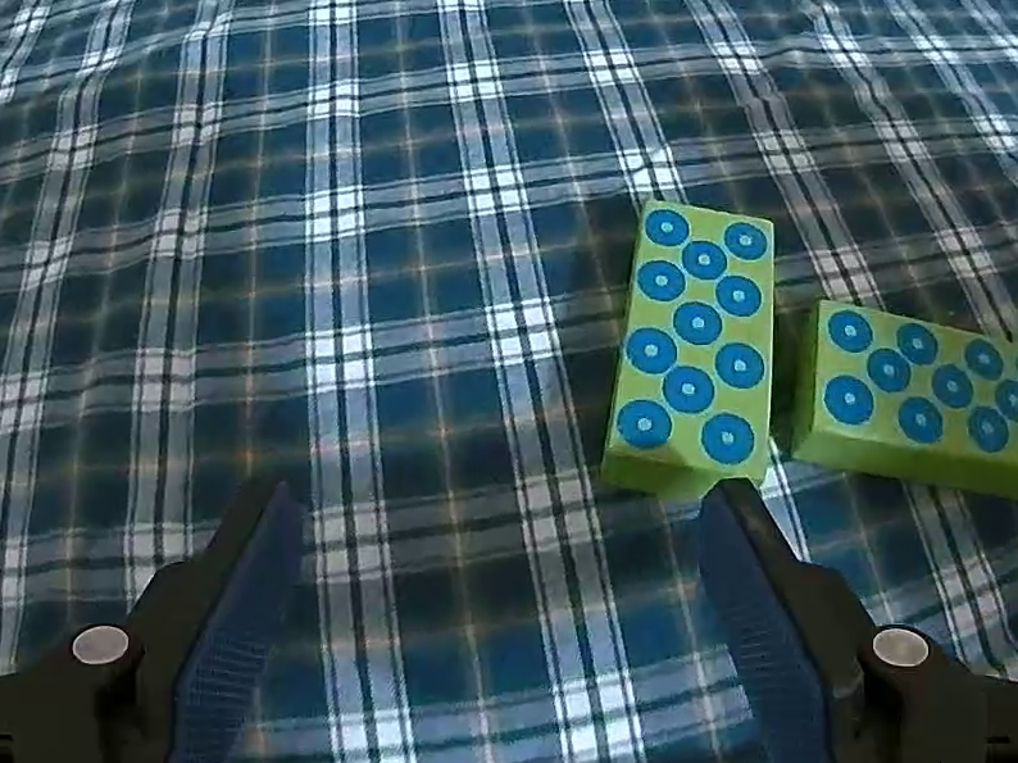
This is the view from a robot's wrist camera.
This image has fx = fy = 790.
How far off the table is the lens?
It's 13.9 cm up.

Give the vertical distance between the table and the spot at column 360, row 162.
Its height is 0.0 cm.

